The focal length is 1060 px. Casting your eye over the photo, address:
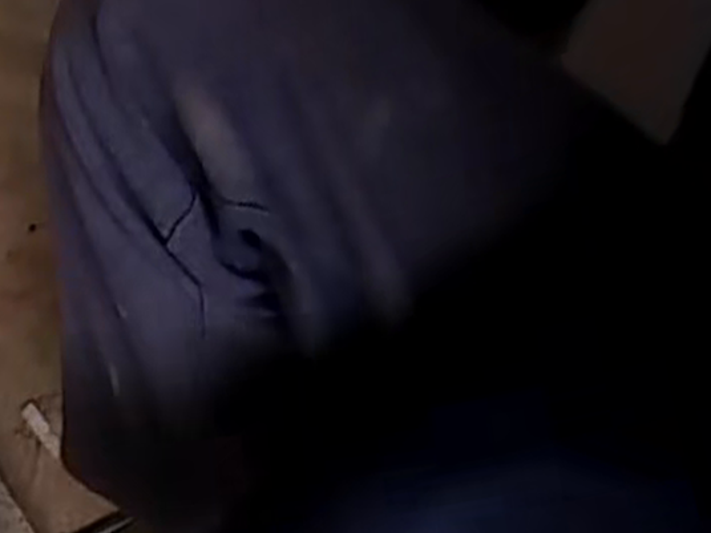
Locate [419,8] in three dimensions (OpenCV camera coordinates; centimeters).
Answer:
(2.1, -8.8, 36.9)

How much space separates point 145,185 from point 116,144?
0.018 meters

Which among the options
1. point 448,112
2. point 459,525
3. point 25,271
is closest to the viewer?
point 459,525

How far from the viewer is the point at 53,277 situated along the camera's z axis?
2.811 feet

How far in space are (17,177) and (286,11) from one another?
24.86 inches

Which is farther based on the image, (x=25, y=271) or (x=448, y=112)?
(x=25, y=271)

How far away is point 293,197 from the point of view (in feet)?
1.207

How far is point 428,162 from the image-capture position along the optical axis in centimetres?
37.5

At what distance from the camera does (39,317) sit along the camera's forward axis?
82.8 cm

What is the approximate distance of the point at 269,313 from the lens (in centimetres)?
42.5

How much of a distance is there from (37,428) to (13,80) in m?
0.388

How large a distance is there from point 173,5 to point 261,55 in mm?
33

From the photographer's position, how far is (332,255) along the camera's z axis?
0.376 meters

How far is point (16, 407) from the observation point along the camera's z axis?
77.8 cm

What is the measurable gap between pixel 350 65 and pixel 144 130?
0.073 metres

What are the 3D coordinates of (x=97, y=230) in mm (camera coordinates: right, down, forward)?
(-103, -15, 415)

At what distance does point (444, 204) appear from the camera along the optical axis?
380 millimetres

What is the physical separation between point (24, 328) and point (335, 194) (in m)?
0.521

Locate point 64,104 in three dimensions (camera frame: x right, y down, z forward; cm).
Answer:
(-10.6, -5.9, 37.4)

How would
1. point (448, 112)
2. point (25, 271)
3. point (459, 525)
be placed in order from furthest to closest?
point (25, 271), point (448, 112), point (459, 525)

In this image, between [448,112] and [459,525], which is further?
[448,112]

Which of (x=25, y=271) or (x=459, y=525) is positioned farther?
(x=25, y=271)

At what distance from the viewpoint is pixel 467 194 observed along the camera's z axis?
38.2 cm
